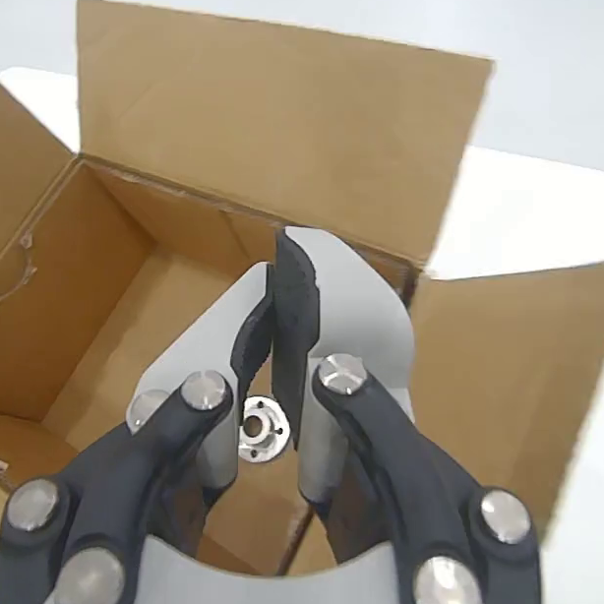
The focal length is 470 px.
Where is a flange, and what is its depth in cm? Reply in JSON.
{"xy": [260, 431], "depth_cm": 41.9}
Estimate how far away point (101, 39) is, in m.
0.345
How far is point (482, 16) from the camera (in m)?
1.452
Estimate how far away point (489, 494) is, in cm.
7.1
